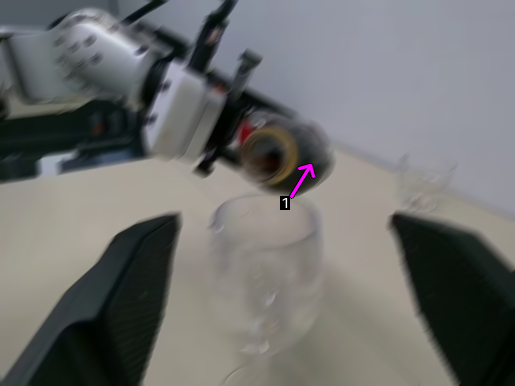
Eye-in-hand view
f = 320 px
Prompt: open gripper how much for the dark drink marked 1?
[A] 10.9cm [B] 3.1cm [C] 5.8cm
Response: [C]

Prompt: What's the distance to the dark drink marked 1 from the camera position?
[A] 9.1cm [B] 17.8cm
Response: [B]

